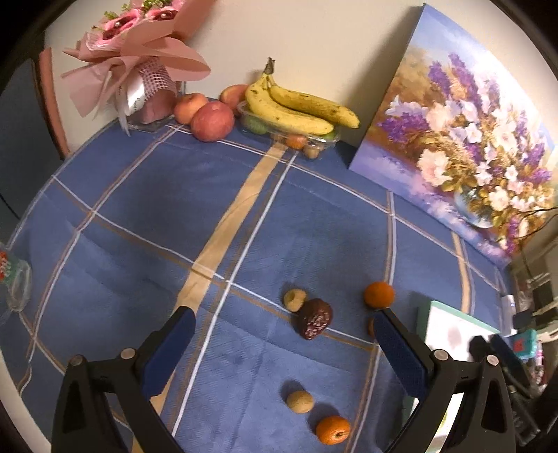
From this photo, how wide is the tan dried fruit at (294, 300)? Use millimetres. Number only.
22
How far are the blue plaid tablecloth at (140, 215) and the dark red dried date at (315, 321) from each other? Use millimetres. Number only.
252
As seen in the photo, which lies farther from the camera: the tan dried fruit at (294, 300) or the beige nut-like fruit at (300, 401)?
tan dried fruit
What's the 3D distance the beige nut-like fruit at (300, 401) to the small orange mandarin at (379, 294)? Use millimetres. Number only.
149
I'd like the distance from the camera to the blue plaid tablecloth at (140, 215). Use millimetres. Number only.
236
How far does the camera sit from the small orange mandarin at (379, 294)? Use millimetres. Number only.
230
